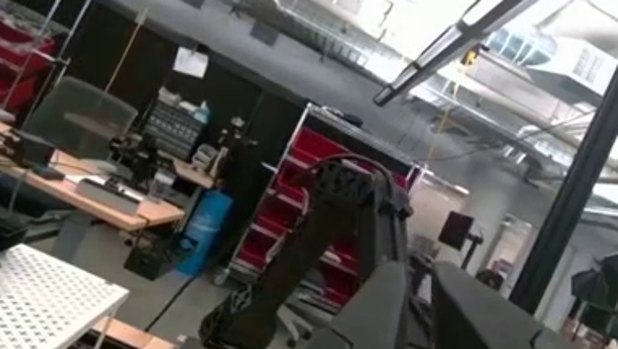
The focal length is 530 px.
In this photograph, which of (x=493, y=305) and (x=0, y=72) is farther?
(x=0, y=72)

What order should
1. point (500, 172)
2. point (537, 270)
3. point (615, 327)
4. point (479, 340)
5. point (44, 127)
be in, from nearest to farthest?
point (479, 340)
point (537, 270)
point (44, 127)
point (615, 327)
point (500, 172)

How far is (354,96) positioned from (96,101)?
7.432ft

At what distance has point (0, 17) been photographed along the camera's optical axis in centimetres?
378.1

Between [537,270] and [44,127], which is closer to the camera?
[537,270]

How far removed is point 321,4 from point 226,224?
1786 millimetres

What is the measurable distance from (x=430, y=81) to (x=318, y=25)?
1.043 metres

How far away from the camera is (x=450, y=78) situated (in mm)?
4278

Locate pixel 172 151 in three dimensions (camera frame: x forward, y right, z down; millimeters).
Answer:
(3729, -911, -150)

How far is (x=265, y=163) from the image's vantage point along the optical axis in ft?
13.322

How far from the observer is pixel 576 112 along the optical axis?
4.017 m

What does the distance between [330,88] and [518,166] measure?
71.30 inches

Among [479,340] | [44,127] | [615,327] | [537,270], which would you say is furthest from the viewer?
[615,327]

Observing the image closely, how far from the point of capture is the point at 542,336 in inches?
2.66

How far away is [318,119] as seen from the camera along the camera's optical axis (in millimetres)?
4152

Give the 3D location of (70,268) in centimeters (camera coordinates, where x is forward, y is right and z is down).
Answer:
(63.6, -27.2, 10.9)

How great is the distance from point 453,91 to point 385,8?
2.955 ft

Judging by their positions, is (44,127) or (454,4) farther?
(454,4)

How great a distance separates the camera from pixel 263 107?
4.128 metres

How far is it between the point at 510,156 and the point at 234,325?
4.294m

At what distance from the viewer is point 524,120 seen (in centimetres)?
421.5

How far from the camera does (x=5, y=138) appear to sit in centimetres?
202.3

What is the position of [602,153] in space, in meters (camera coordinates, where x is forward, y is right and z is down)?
(0.643, 0.383, -0.028)
